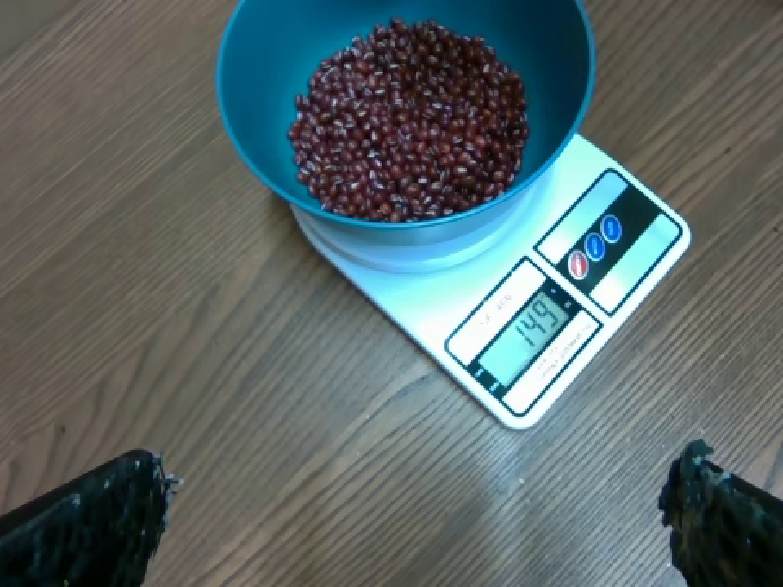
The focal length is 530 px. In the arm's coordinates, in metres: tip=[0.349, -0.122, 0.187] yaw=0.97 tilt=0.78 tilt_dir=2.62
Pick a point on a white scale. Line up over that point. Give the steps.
White scale: pixel (513, 312)
Where the gripper would land: (446, 474)
Error right in the picture ≈ 0.036 m
Error up in the picture ≈ 0.082 m
Picture right, in the arm's axes = (cos(yaw), sin(yaw)) = (cos(0.97), sin(0.97)) = (0.565, 0.825)
Picture up, in the arm's axes = (-sin(yaw), cos(yaw)) = (-0.825, 0.565)
Move = error right × picture right + error up × picture up = 0.036 × (0.565, 0.825) + 0.082 × (-0.825, 0.565) = (-0.047, 0.076) m
Goal = tip + move = (0.349, -0.122) + (-0.047, 0.076) = (0.302, -0.046) m
Distance to move = √((-0.047)² + 0.076²) = 0.089 m
Lined up to begin with (within 0.02 m)? 0.089 ≥ 0.02, so no
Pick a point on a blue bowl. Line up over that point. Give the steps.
Blue bowl: pixel (284, 33)
Where the gripper would land: (446, 474)
Error right in the picture ≈ -0.080 m
Error up in the picture ≈ 0.216 m
Picture right, in the arm's axes = (cos(yaw), sin(yaw)) = (cos(0.97), sin(0.97)) = (0.565, 0.825)
Picture up, in the arm's axes = (-sin(yaw), cos(yaw)) = (-0.825, 0.565)
Move = error right × picture right + error up × picture up = -0.080 × (0.565, 0.825) + 0.216 × (-0.825, 0.565) = (-0.223, 0.056) m
Goal = tip + move = (0.349, -0.122) + (-0.223, 0.056) = (0.126, -0.066) m
Distance to move = √((-0.223)² + 0.056²) = 0.230 m
Lined up to begin with (within 0.02 m)? 0.230 ≥ 0.02, so no
